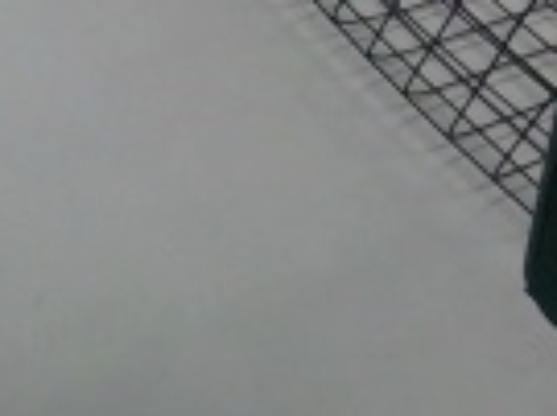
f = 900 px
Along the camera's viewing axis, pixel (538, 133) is 0.221 metres out.
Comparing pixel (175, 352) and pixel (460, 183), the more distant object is pixel (460, 183).
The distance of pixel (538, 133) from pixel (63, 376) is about 0.127 metres.
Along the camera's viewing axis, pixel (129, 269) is 0.168 metres out.
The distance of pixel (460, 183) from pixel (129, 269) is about 0.077 metres.
